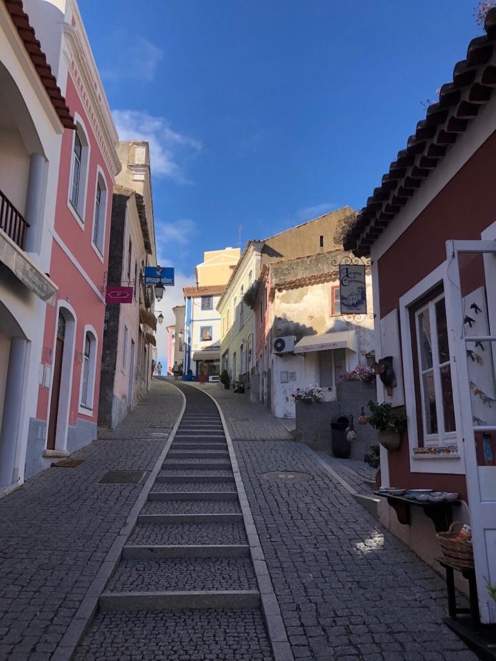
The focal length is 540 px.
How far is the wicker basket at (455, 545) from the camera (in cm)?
392.4
